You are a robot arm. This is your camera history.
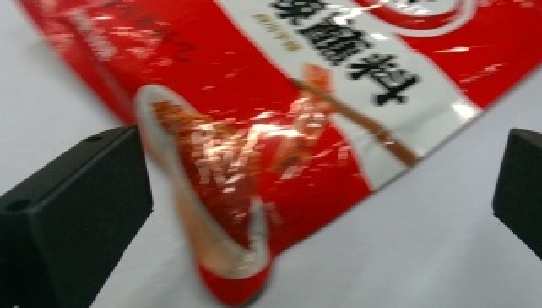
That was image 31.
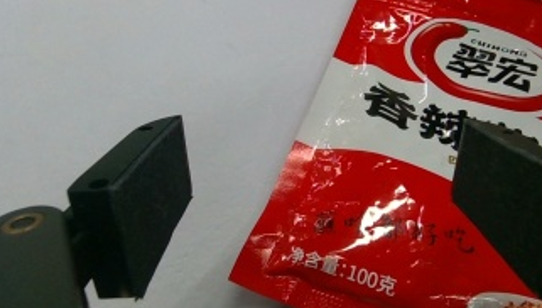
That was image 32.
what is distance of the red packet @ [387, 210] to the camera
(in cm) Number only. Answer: 13.5
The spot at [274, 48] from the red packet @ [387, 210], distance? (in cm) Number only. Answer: 11.4
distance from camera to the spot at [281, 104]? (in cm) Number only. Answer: 18.4
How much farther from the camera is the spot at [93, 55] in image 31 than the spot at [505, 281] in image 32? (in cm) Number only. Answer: 2.9
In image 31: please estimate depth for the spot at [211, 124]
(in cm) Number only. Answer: 13.2
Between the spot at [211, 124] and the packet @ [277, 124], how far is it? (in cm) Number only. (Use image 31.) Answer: 2.3
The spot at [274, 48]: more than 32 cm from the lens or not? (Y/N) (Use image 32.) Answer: N.
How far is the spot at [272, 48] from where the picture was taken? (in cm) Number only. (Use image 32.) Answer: 20.4
